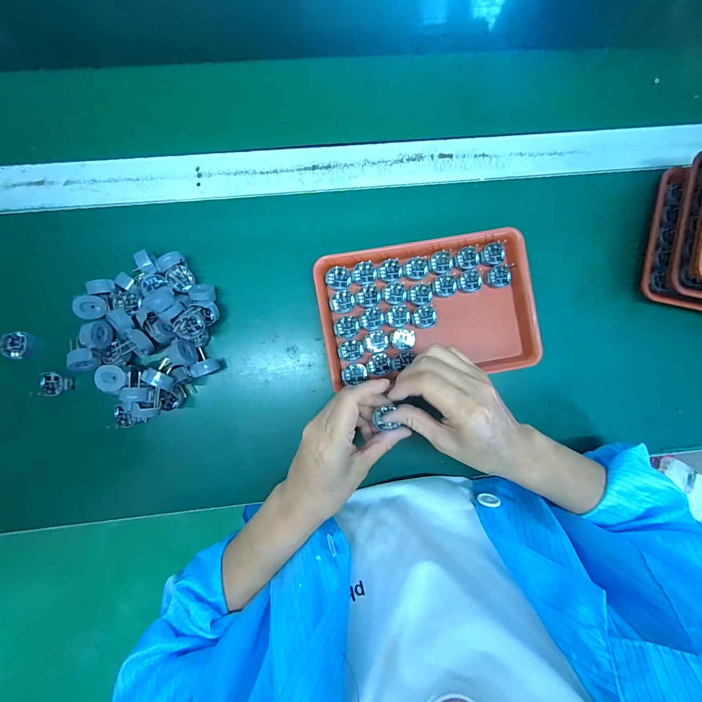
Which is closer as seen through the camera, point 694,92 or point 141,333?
point 141,333

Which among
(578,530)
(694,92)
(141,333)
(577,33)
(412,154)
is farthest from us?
(577,33)

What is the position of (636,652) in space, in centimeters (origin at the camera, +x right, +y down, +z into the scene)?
(15.1, 15.9, 16.9)

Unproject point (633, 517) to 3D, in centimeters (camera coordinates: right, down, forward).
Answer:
(25.7, 15.1, 29.0)

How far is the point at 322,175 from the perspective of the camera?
365 mm

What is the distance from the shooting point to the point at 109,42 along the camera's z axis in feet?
1.961

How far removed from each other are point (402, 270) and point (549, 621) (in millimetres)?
313

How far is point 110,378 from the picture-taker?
0.303 metres

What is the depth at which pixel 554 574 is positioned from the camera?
21.1 cm

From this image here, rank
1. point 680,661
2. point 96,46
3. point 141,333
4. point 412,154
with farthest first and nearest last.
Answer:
point 96,46 > point 412,154 > point 141,333 > point 680,661

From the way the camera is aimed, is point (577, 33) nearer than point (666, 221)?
No

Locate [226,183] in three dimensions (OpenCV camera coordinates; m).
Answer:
(-0.140, -0.189, 0.360)

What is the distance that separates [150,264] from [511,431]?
38.3 cm

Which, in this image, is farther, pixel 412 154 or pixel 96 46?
pixel 96 46

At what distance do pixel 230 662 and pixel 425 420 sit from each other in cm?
23.4

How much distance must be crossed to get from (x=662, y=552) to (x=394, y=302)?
307mm

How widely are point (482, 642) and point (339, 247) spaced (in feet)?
1.209

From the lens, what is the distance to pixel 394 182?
1.223 ft

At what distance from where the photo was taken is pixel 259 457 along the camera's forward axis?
36.8cm

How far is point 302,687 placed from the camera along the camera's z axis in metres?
0.182

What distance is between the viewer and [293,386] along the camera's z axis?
36.5 centimetres

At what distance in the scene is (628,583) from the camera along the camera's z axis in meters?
0.225

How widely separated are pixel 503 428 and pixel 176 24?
0.965m
